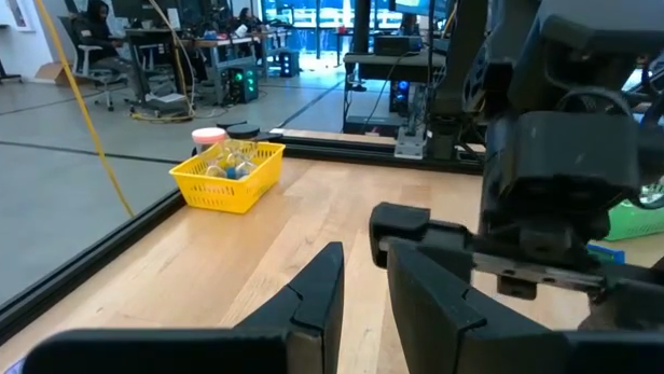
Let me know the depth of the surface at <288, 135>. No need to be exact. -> Looks like 76 centimeters.
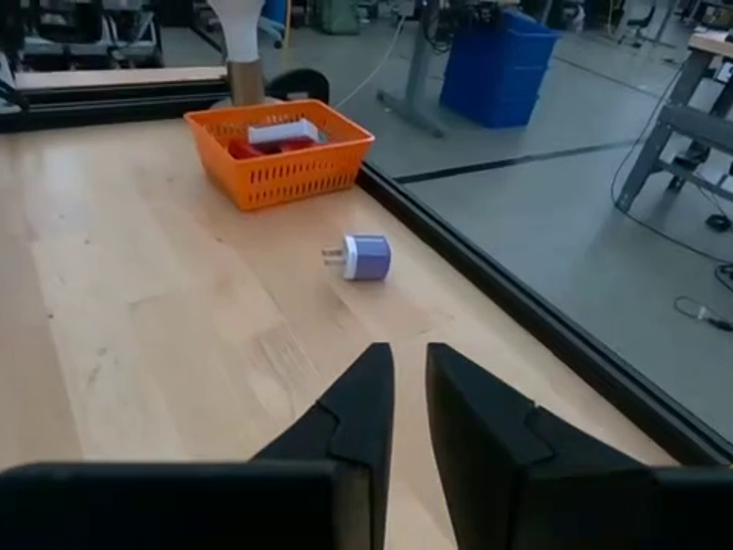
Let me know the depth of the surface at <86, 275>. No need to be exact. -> Looks like 36 centimeters.
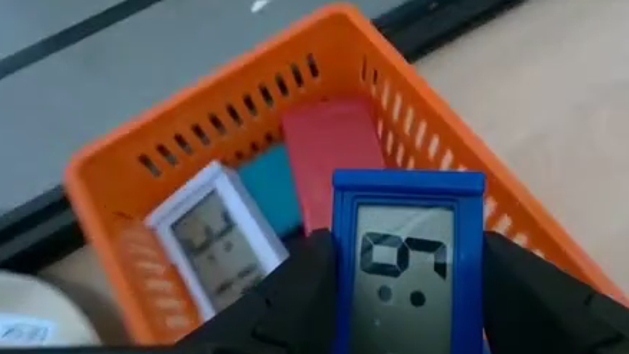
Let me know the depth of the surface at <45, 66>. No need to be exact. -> Looks like 143 centimeters.
